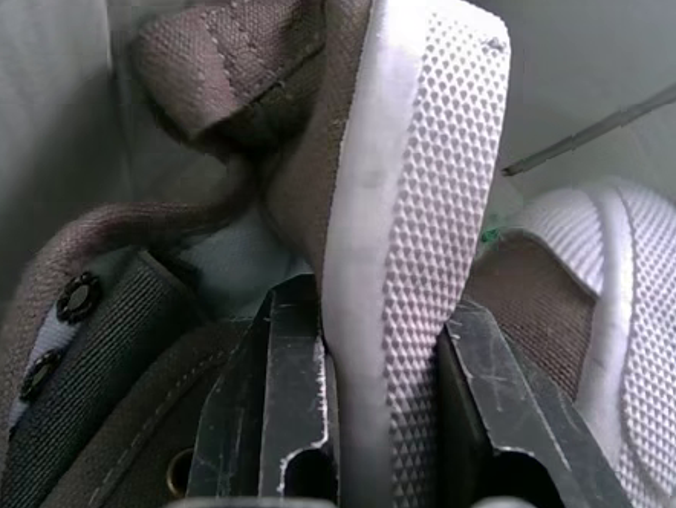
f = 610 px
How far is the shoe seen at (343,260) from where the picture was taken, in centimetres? 7.2 centimetres.
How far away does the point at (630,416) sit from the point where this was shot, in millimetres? 88 millimetres.
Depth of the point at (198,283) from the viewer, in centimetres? 11.0 centimetres.
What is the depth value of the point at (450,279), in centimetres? 7.7 centimetres.
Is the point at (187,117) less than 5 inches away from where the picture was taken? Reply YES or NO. YES.
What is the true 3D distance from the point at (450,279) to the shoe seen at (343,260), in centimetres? 1.5 centimetres.
